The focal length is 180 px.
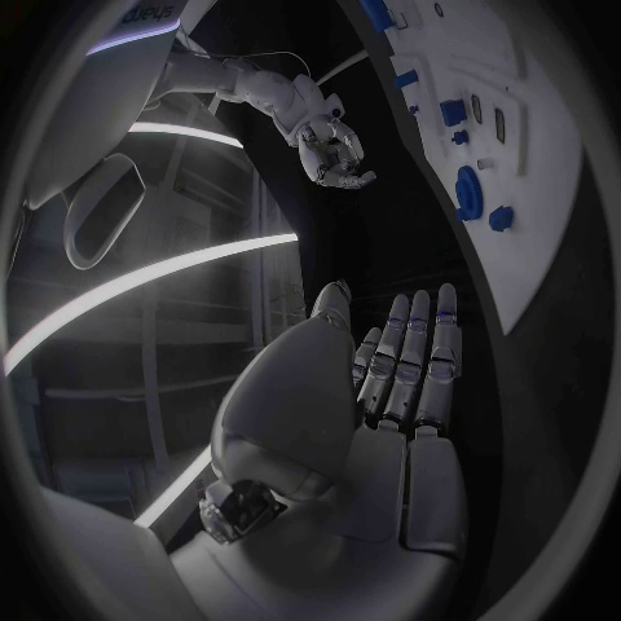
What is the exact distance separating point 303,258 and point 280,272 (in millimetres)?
1529

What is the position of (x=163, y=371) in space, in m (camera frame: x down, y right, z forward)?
(0.524, -1.622, 1.470)

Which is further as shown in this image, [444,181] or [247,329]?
[247,329]

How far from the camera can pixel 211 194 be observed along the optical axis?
2.440 metres

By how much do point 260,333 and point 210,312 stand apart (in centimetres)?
70.7

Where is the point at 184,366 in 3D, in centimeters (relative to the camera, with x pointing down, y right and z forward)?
(49.9, -145.7, 165.3)

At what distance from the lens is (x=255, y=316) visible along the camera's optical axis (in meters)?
2.344

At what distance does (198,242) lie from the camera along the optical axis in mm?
2188

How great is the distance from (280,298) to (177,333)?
1524mm

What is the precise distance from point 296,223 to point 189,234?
187.5 centimetres

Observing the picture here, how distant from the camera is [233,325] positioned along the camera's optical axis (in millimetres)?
2178

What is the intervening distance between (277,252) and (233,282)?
883mm

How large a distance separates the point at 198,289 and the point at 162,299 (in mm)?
484

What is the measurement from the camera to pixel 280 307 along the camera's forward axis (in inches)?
106.70

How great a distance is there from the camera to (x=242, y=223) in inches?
111.99

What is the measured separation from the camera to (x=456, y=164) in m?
0.164

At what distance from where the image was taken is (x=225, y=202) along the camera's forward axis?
2.637 metres

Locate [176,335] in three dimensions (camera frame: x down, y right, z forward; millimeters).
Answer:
(218, -1538, 1638)

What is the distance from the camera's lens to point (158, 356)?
1459 mm

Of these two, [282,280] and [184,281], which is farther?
[282,280]

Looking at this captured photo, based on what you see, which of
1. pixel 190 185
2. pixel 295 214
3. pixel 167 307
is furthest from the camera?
pixel 190 185

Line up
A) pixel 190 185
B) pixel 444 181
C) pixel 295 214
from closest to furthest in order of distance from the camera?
pixel 444 181, pixel 295 214, pixel 190 185
